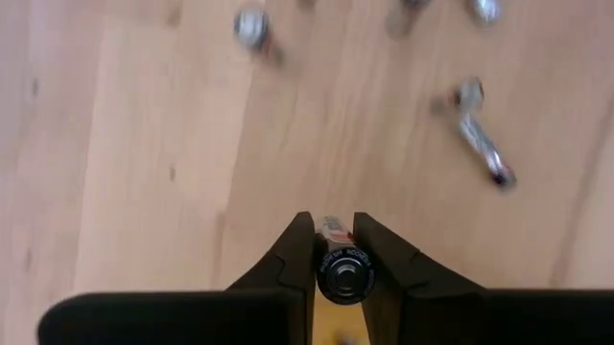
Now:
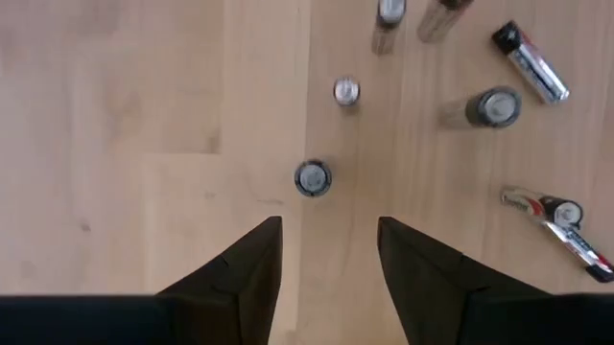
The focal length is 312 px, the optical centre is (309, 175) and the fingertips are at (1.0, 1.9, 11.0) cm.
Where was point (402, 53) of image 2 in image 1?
out of view
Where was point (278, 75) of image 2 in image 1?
out of view
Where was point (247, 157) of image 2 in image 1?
[204, 37]
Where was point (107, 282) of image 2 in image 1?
[51, 145]
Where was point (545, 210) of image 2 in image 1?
[456, 101]
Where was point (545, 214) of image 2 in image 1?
[456, 105]
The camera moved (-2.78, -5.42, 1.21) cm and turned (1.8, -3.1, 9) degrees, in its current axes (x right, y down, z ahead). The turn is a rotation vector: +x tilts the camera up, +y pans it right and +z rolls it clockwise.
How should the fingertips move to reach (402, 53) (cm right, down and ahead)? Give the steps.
Same point in image 1: out of view, so can't triangulate
Depth ≈ 15.4 cm
Right of the camera = (x - centre x) · depth / focal length = (402 - 309) · 15.4 / 312 = 4.6 cm
Down from the camera = (y - centre y) · depth / focal length = (53 - 175) · 15.4 / 312 = -6.0 cm
From the fingertips = (right, down, depth) - fingertips = (4.6, -6.0, 15.4) - (1.0, 1.9, 11.0) = (3.6, -7.9, 4.4) cm
Between the fingers? no
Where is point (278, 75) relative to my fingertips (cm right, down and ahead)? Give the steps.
Same point in image 1: out of view, so can't triangulate
Depth ≈ 16.4 cm
Right of the camera = (x - centre x) · depth / focal length = (278 - 309) · 16.4 / 312 = -1.6 cm
Down from the camera = (y - centre y) · depth / focal length = (75 - 175) · 16.4 / 312 = -5.3 cm
From the fingertips = (right, down, depth) - fingertips = (-1.6, -5.3, 16.4) - (1.0, 1.9, 11.0) = (-2.6, -7.2, 5.4) cm
Between the fingers? no
